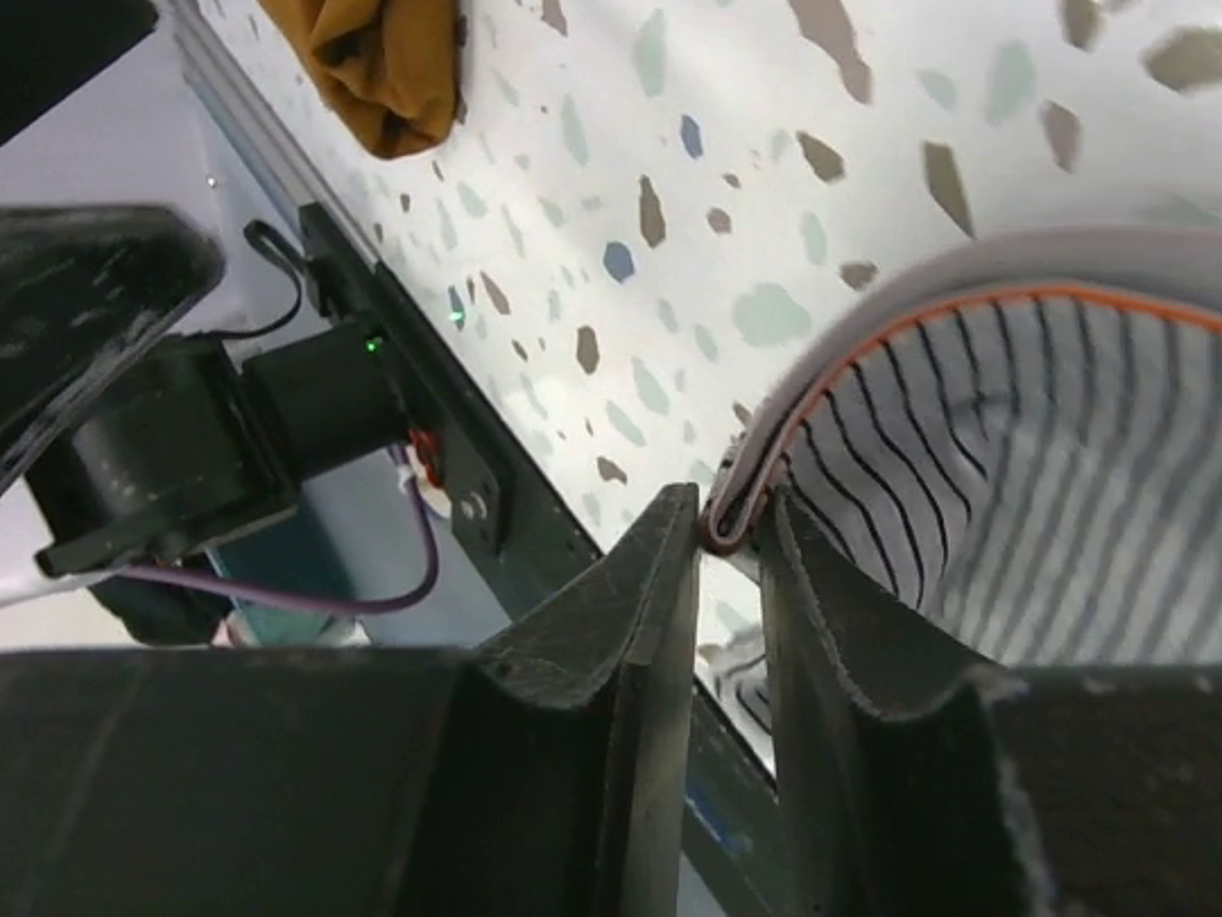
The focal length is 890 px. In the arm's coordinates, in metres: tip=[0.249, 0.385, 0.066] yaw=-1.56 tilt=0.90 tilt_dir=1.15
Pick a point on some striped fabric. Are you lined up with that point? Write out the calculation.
Striped fabric: pixel (1082, 474)
Where the gripper would land if lowered straight down: (855, 426)
Offset right in the picture ≈ 0.035 m
Offset up in the picture ≈ -0.002 m
Picture right, in the arm's axes = (cos(yaw), sin(yaw)) = (cos(-1.56), sin(-1.56)) = (0.011, -1.000)
Picture up, in the arm's axes = (-sin(yaw), cos(yaw)) = (1.000, 0.011)
Move = offset right × picture right + offset up × picture up = 0.035 × (0.011, -1.000) + (-0.002) × (1.000, 0.011) = (-0.002, -0.035) m
Target = tip + move = (0.249, 0.385) + (-0.002, -0.035) = (0.247, 0.350) m
Distance to move = √((-0.002)² + (-0.035)²) = 0.035 m
Lined up (within 0.02 m)? 0.035 ≥ 0.02, so no
